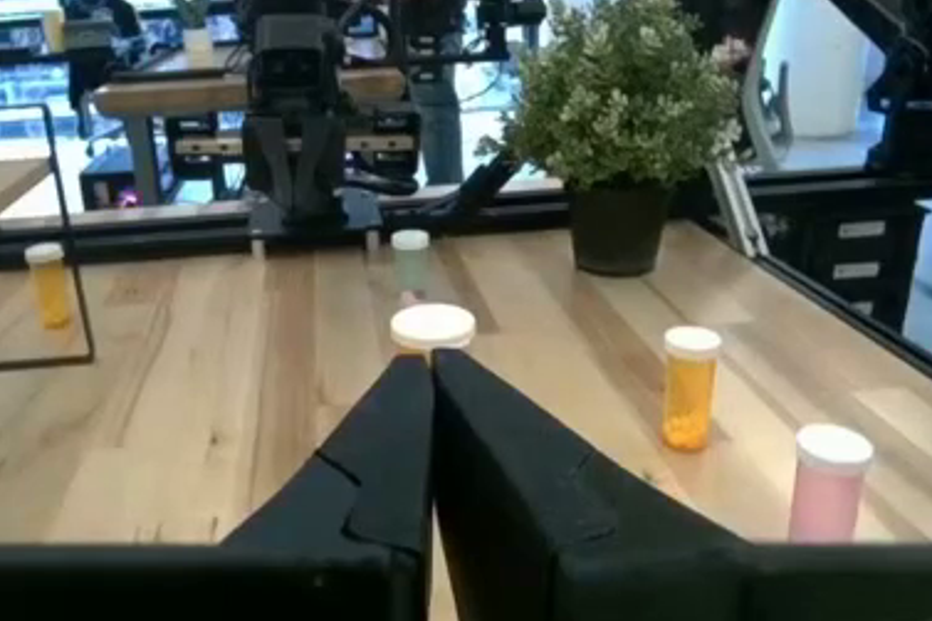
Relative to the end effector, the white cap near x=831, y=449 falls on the right.
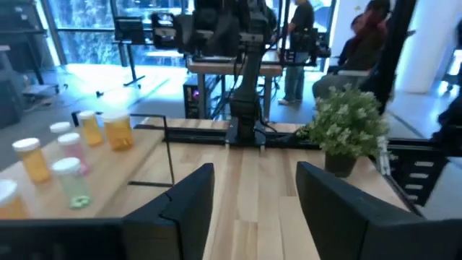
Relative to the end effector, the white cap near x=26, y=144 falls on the left.
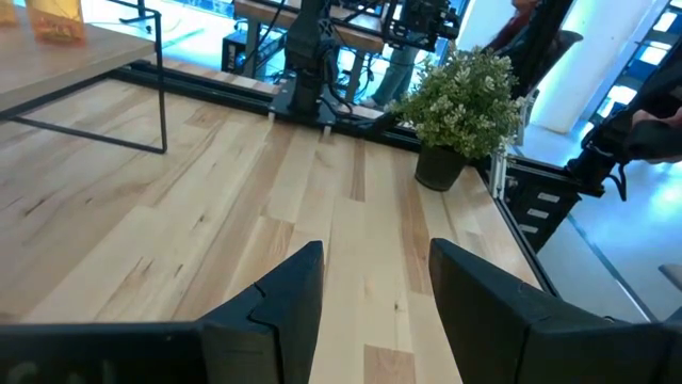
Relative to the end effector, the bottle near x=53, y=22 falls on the left.
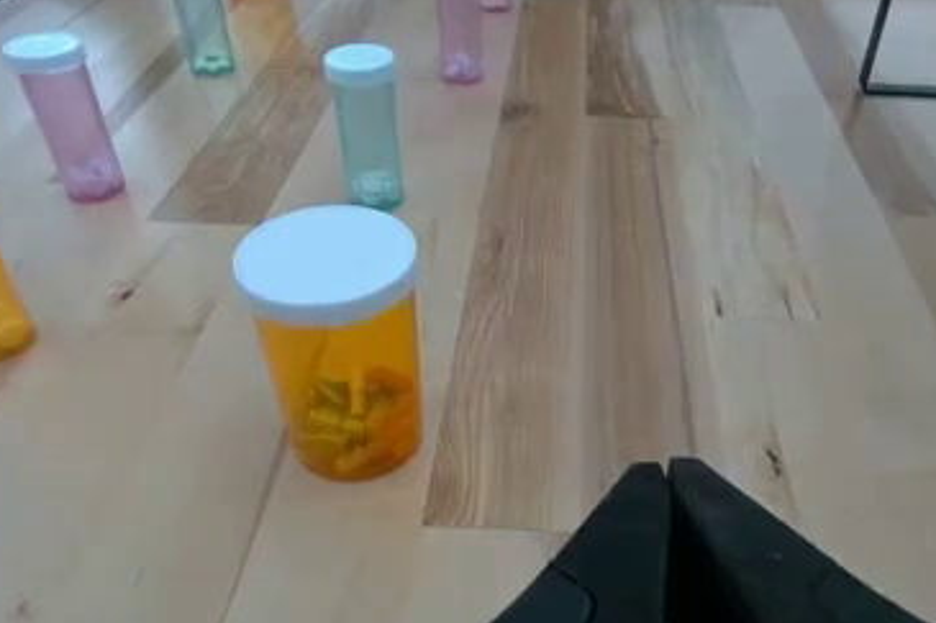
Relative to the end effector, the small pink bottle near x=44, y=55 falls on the left.
